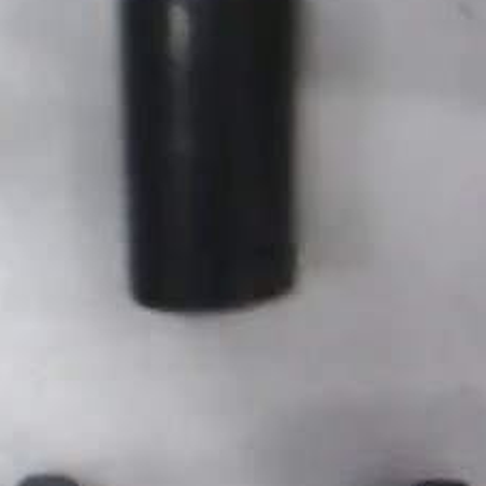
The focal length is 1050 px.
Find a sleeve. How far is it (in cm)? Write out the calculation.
Position in the image: (207, 136)
Edge pixels: (125, 138), (295, 138)
Size in the image = 295 − 125 = 170 px
Actual size ≈ 1.7 cm
Depth = focal length × actual size ÷ size in the image = 1050 × 1.7 ÷ 170 = 10.5 cm
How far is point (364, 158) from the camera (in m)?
0.117
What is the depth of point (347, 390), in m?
0.122
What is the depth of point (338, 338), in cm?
12.1
